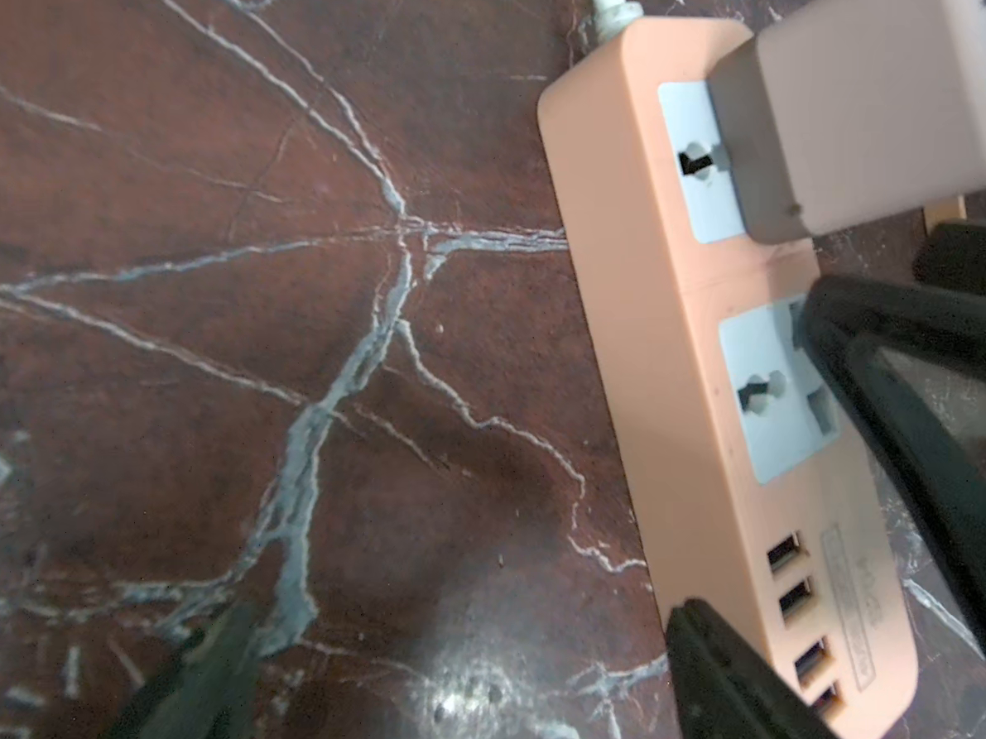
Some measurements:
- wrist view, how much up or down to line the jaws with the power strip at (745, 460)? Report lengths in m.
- Up: 0.009 meters
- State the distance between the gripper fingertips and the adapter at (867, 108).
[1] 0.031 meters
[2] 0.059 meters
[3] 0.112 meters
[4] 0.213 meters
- [3] 0.112 meters
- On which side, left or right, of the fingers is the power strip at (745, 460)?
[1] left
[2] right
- [2] right
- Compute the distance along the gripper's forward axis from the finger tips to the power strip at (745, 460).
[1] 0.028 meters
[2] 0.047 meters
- [1] 0.028 meters
